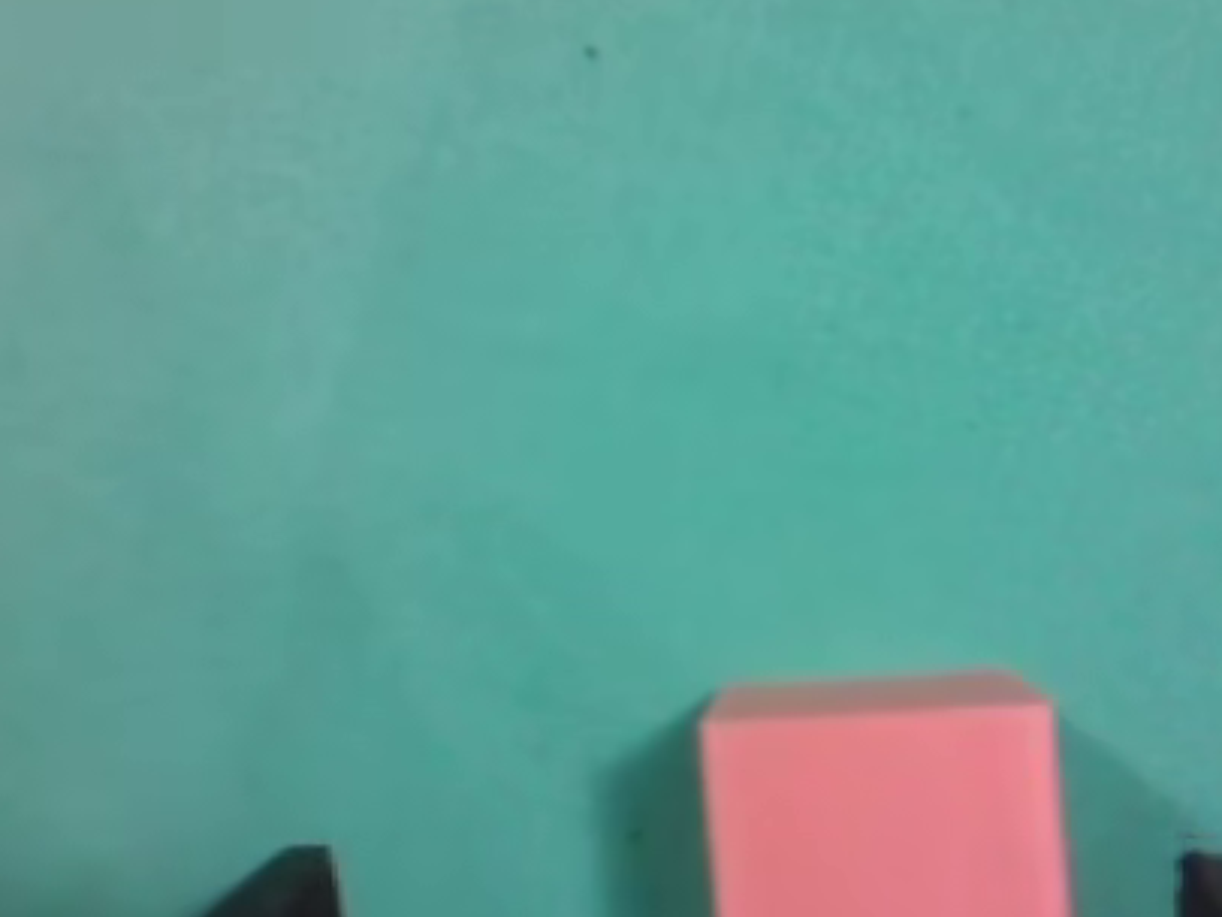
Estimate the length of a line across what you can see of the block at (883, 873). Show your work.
Real size ≈ 3.4 cm
Endpoints: (712, 883), (1070, 864)
Apparent size = √((1070 − 712)² + (883 − 864)²) = 359 px
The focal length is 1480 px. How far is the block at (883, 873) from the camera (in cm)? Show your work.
Distance from the camera = focal length × real size ÷ apparent size = 1480 × 3.4 ÷ 359 = 14.0 cm
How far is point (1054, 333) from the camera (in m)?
0.169
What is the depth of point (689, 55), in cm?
17.0
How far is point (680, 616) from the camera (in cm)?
17.3
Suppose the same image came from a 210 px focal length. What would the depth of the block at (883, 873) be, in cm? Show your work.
Distance from the camera = focal length × real size ÷ apparent size = 210 × 3.4 ÷ 359 = 2.0 cm
